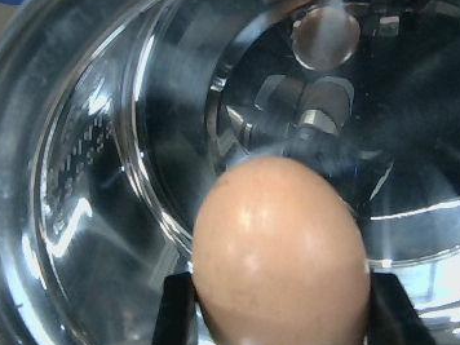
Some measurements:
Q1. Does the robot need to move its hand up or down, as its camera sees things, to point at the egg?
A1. Up in the wrist-cam view.

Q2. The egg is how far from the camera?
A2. About 13.9cm from the camera.

